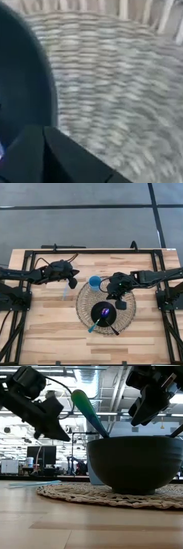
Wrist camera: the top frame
**Check which of point (162, 148) and point (19, 39) is farther from the camera.**
point (162, 148)

**Which object lies further away from the lens, point (85, 182) or point (123, 5)?**
point (123, 5)

**closest to cam between point (115, 23) and point (29, 181)?**
point (29, 181)

**Where along the depth axis is point (84, 12), counting from the camera? Report lengths in centimetres. Number only.**
27.7

**Checking: how far is point (85, 182) from point (29, 181)? Report lengths in centimetres. Number only.**
1.1

